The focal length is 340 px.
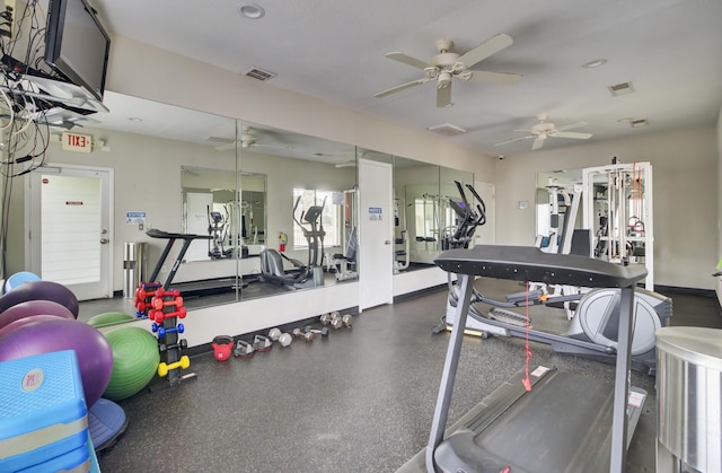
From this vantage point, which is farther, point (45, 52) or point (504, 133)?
point (504, 133)

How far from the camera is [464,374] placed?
9.80 ft

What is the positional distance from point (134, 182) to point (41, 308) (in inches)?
68.9

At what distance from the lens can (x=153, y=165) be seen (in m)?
3.76

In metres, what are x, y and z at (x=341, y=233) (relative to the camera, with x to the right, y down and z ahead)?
(-0.32, -0.05, 5.51)

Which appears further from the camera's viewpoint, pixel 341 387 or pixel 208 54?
pixel 208 54

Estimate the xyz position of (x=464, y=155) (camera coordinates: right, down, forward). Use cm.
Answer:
(234, -184, 774)

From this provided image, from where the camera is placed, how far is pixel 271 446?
2.04 metres

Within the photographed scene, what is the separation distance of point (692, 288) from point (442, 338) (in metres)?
5.77

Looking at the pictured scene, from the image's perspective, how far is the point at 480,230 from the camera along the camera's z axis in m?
8.46

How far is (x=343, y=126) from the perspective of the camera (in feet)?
16.4

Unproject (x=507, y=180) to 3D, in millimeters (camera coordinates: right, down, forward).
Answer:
(3737, -1443, 8742)

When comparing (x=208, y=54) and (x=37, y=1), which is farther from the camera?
(x=208, y=54)

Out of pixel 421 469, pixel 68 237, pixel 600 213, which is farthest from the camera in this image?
pixel 600 213

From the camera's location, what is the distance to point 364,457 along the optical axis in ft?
6.31

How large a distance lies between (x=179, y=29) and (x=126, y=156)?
1411mm

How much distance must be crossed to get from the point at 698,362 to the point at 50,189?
4309 mm

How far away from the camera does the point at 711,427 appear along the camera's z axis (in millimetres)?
1074

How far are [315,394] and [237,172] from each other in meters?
2.79

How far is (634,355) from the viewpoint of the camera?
290cm

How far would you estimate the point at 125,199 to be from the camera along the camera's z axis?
3.50m

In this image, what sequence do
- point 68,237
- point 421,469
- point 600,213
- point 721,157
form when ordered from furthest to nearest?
point 600,213 → point 721,157 → point 68,237 → point 421,469

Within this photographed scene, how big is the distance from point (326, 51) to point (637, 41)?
2.94 m
